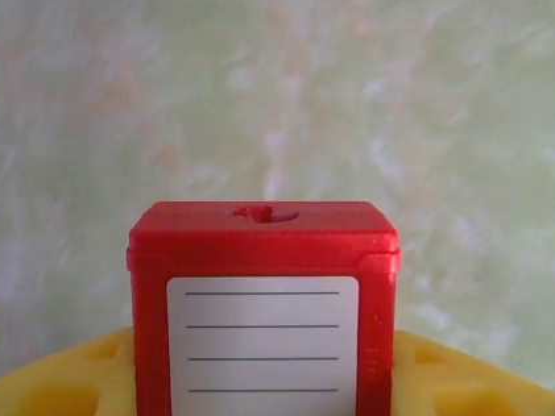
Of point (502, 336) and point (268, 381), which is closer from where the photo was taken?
point (268, 381)

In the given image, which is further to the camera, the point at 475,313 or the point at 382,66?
the point at 382,66

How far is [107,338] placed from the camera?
85 mm

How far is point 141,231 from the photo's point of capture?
0.072 metres

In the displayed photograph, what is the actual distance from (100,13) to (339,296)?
26.4cm

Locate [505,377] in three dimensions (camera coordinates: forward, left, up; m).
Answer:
(0.074, -0.031, -0.023)

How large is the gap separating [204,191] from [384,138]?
0.297ft

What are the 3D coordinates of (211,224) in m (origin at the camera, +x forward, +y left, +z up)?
(0.076, 0.010, -0.002)

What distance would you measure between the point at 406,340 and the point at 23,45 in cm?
28.6

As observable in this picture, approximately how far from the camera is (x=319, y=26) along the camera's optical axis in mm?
258

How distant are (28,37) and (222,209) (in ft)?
0.865

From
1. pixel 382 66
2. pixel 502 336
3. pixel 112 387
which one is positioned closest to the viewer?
pixel 112 387

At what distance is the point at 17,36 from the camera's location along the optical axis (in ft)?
0.946

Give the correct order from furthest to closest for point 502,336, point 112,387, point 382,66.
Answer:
1. point 382,66
2. point 502,336
3. point 112,387

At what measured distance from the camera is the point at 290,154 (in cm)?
25.2

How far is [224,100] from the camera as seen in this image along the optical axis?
261mm

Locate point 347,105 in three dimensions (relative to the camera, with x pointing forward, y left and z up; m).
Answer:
(0.250, -0.034, 0.050)

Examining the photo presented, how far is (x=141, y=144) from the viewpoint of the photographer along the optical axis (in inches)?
10.47

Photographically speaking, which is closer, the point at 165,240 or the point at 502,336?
the point at 165,240

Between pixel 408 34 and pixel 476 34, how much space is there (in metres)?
0.032

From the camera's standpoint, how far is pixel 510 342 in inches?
8.87

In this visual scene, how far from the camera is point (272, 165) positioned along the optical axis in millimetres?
253
